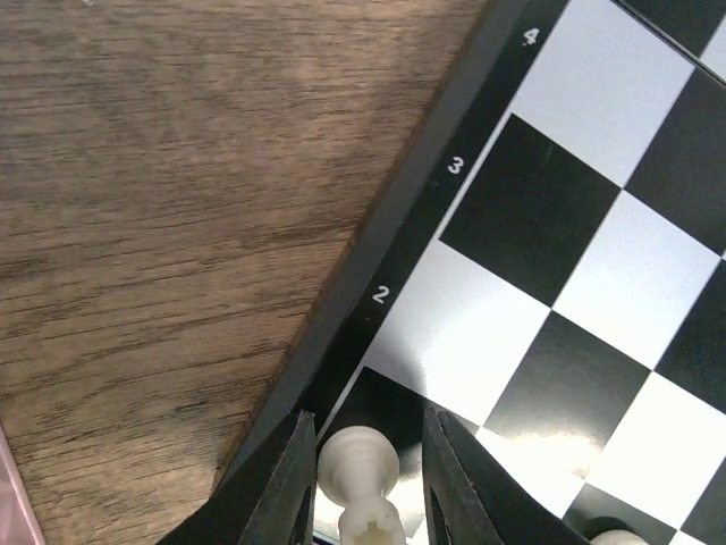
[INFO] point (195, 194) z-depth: 10.4 centimeters
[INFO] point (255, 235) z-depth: 10.7 centimeters
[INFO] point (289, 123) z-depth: 10.4 centimeters
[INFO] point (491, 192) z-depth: 9.6 centimeters
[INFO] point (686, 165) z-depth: 10.2 centimeters
